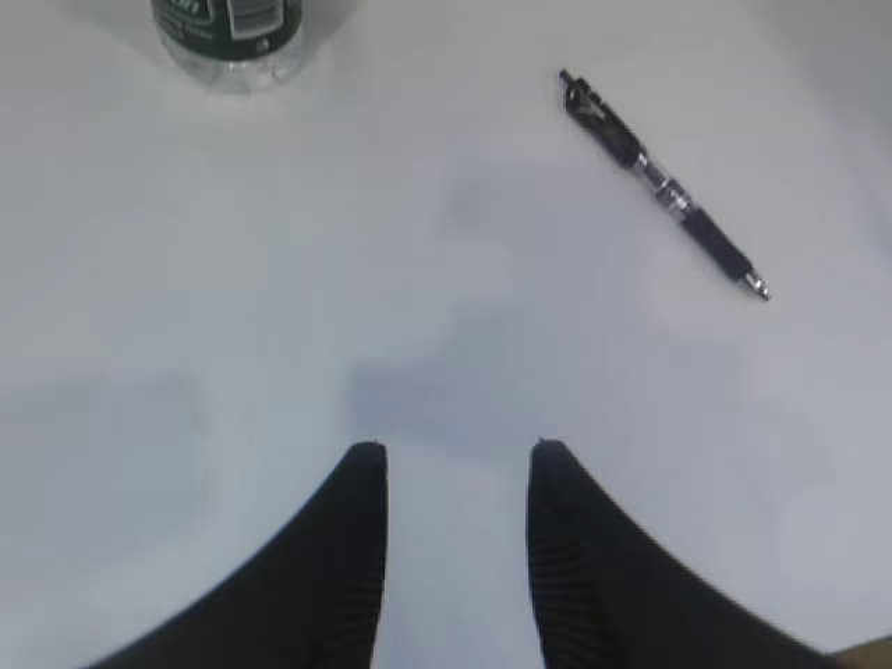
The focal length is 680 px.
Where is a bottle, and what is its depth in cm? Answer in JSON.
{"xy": [237, 45], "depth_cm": 26.8}
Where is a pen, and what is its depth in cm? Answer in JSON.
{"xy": [583, 103], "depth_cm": 32.8}
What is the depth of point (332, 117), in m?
0.307
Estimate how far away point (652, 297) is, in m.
0.312
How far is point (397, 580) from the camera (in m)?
0.254
